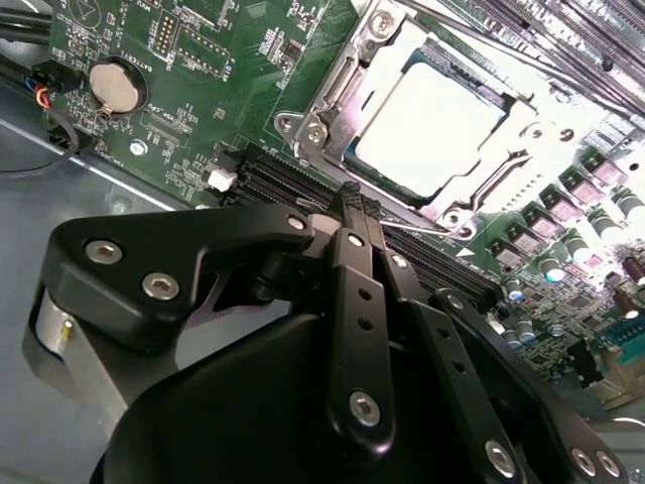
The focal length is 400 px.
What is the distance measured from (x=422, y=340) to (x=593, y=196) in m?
0.118

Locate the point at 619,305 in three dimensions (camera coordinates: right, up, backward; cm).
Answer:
(14.4, -3.1, -19.1)

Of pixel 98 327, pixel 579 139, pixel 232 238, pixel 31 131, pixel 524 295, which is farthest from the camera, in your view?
pixel 524 295

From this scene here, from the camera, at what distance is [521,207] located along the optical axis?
0.173 meters

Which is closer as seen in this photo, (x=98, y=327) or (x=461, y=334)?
(x=98, y=327)

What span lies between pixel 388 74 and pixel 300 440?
0.122 metres

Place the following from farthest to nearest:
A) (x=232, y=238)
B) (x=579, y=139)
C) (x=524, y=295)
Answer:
(x=524, y=295)
(x=579, y=139)
(x=232, y=238)

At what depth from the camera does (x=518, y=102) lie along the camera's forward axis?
0.140 m

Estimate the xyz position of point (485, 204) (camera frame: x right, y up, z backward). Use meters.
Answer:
(0.069, 0.015, -0.168)

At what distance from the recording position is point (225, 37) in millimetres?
148

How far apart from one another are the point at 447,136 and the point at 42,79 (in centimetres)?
15.5

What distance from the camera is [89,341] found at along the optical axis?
0.067 metres

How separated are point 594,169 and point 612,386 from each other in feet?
0.383

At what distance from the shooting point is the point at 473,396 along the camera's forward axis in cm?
7.6

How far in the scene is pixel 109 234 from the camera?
0.076 m

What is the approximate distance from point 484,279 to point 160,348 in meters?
0.167

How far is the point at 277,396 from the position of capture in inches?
2.61

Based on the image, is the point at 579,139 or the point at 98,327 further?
the point at 579,139

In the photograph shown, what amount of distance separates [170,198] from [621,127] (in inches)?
7.53

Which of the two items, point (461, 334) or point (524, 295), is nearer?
point (461, 334)

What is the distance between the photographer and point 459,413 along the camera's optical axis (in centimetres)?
7.0

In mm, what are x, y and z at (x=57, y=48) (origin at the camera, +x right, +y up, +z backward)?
(-105, 76, -158)

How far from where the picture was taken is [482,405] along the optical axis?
0.075 m
